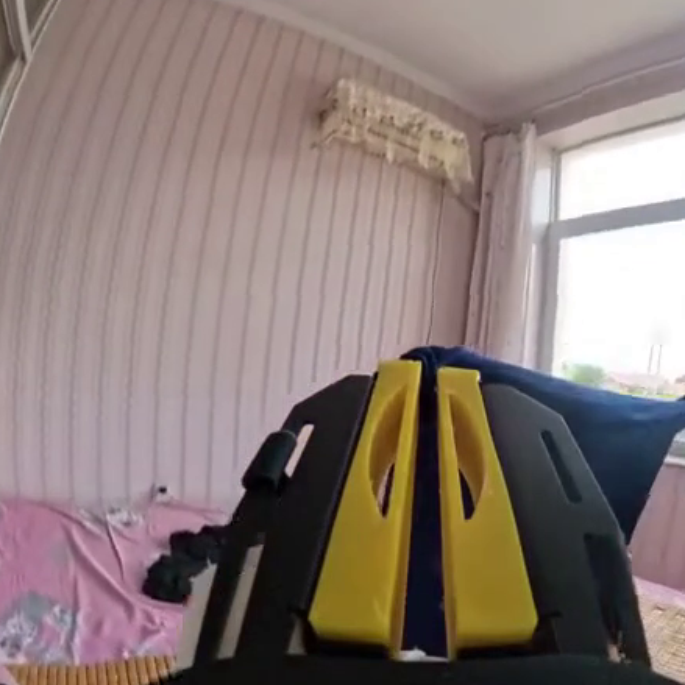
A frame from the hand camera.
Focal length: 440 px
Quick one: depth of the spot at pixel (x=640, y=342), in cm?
about 210.0 cm

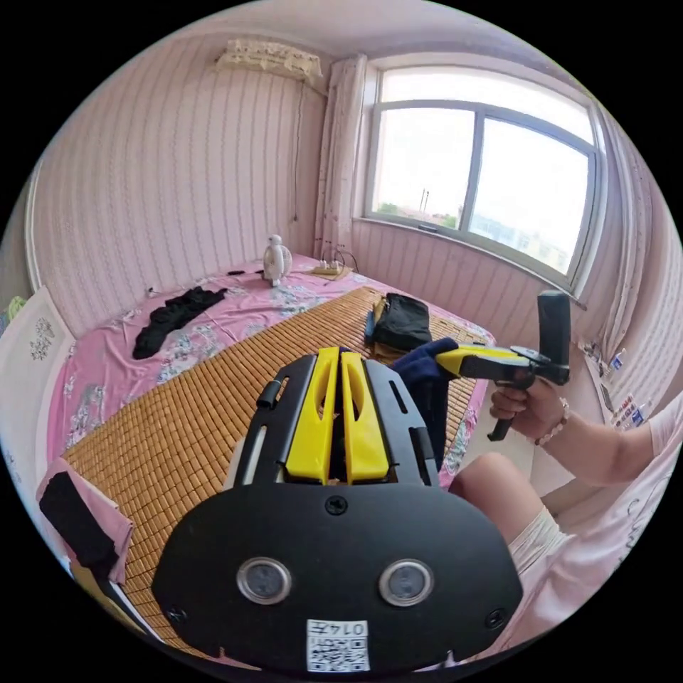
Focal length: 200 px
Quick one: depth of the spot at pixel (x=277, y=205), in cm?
about 161.3 cm

